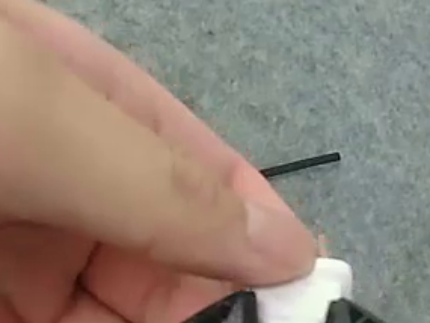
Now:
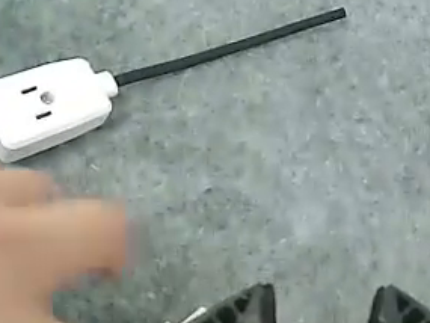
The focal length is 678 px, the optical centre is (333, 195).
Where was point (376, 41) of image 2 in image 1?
[365, 182]
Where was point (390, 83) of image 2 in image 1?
[375, 220]
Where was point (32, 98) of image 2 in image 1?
hidden
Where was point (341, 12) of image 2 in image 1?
[336, 156]
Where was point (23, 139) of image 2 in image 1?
hidden
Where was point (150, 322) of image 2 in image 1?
out of view
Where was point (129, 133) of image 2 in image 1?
hidden
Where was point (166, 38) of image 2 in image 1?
hidden
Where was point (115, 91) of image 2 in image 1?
hidden
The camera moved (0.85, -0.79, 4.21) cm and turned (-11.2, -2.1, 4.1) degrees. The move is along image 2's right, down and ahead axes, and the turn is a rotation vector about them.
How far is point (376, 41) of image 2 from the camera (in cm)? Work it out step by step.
In image 1: (365, 182)
Lens distortion: small
Corrected for the turn = (365, 182) rotated by (11.2, 2.1, -4.1) degrees = (385, 44)
Parallax in x = 385 - 376 = 9 px, too small to triangulate
Depth ≈ 37.4 cm
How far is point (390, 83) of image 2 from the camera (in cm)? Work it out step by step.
In image 1: (375, 220)
Lens distortion: small
Corrected for the turn = (375, 220) rotated by (11.2, 2.1, -4.1) degrees = (398, 82)
Parallax in x = 398 - 390 = 8 px, too small to triangulate
Depth ≈ 37.1 cm
